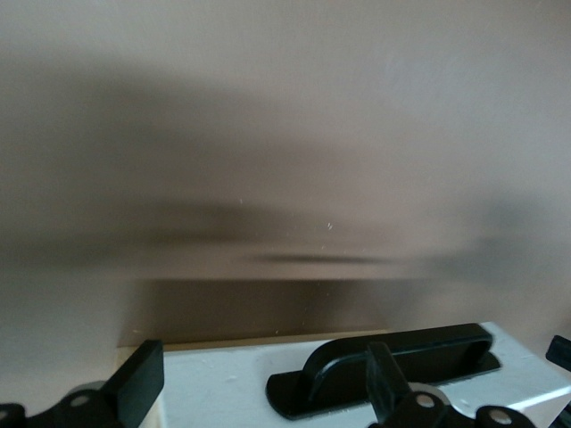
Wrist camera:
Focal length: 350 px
Input: distance from camera to the point at (x=33, y=402)?
Output: The depth is 0.306 metres.
Input: Between the point at (x=62, y=173) and the point at (x=39, y=175), how far is it?
Output: Roughly 0.013 metres.
Input: depth from camera for the point at (x=265, y=132)
Output: 0.283 metres, roughly.
Input: What's the range from the camera to the point at (x=39, y=175)?
Output: It's 0.230 metres away.
Input: Not the pixel distance, the real one: how far is the point at (x=33, y=402) from the point at (x=518, y=236)?
Output: Estimated: 0.641 metres.
Input: Distance of the point at (x=62, y=173) from the lens?
Output: Approximately 0.235 metres.
Input: What's the distance from my viewpoint to the point at (x=518, y=236)?
Output: I'd estimate 0.532 metres.
